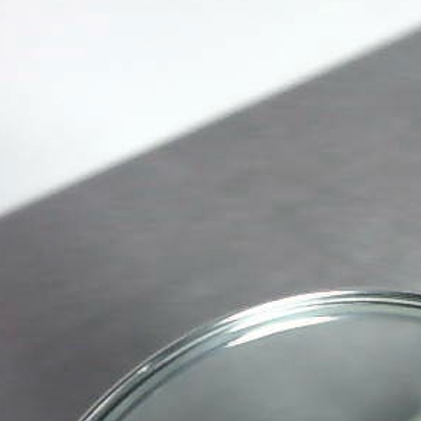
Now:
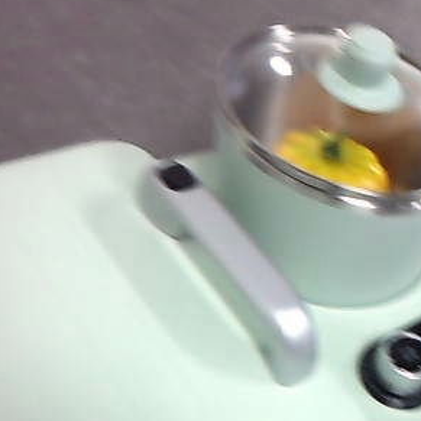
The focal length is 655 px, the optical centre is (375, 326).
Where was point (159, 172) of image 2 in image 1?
out of view
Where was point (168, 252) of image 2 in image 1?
out of view
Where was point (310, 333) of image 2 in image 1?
out of view
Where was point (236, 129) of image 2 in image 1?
out of view
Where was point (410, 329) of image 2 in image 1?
out of view
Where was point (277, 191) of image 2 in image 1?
out of view
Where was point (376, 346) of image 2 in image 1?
out of view
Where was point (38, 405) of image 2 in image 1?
out of view
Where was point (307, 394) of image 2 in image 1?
out of view
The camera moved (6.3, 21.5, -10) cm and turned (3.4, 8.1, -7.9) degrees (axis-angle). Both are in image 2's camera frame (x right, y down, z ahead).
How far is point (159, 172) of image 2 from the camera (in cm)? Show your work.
In image 1: out of view, so can't triangulate
Depth: about 34.6 cm
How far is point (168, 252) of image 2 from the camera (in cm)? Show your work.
In image 1: out of view, so can't triangulate
Depth: about 36.3 cm
